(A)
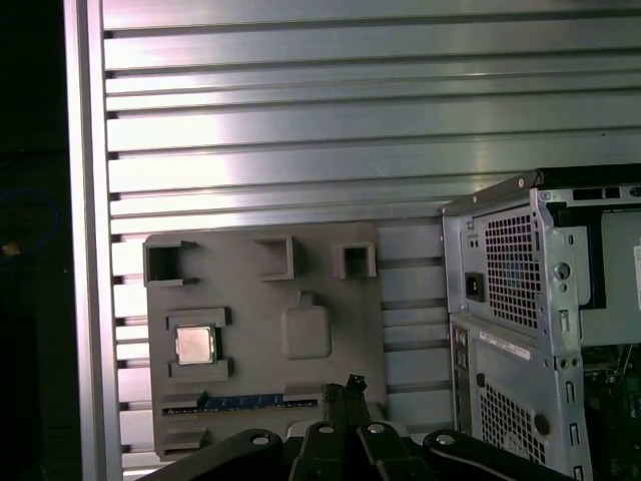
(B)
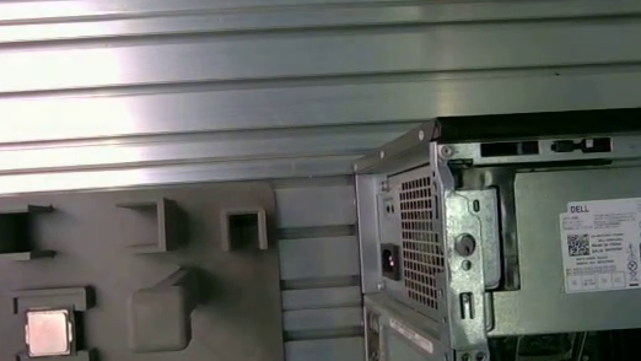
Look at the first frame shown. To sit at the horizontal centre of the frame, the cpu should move right.
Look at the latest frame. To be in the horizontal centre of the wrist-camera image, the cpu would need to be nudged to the right.
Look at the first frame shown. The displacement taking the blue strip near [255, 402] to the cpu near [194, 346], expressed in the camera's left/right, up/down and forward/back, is 56 millimetres left, 50 millimetres up and 2 millimetres forward.
